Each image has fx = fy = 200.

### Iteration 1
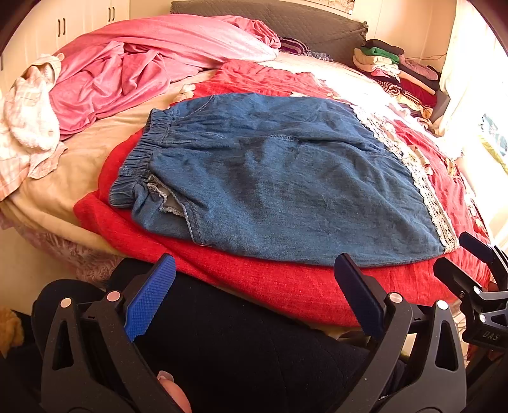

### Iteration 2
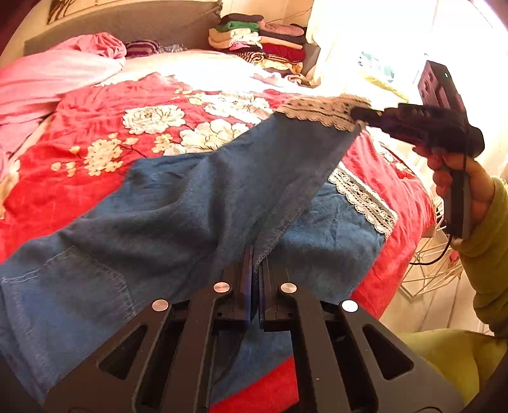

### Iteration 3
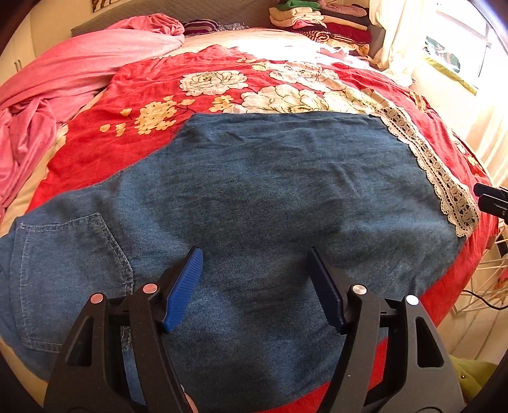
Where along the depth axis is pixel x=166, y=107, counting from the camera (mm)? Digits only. 236
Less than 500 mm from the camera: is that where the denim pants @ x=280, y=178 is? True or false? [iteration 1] True.
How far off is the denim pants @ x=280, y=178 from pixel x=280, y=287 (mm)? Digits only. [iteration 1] 118
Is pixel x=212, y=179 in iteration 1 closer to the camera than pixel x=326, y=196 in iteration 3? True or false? False.
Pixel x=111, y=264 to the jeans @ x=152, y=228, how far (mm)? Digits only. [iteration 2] 44
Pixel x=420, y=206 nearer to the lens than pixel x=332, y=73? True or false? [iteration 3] True.
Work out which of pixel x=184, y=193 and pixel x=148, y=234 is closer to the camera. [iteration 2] pixel x=148, y=234
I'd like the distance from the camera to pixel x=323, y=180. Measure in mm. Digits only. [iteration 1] 228
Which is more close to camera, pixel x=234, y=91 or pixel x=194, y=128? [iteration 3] pixel x=194, y=128
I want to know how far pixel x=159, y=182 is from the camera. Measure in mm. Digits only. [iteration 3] 137
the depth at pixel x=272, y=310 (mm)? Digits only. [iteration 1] 155
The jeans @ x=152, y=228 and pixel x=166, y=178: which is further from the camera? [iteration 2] pixel x=166, y=178
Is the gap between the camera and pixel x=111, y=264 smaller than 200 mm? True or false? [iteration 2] True.
